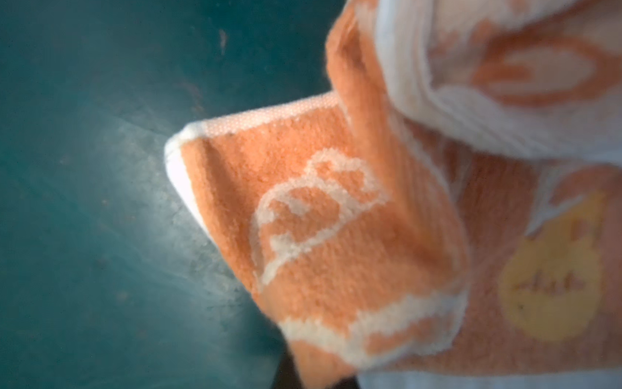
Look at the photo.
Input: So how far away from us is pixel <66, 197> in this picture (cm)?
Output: 9.8
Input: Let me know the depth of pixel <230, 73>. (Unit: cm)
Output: 9.3
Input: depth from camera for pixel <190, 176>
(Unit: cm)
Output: 9.0
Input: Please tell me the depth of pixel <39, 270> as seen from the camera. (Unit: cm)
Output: 10.1
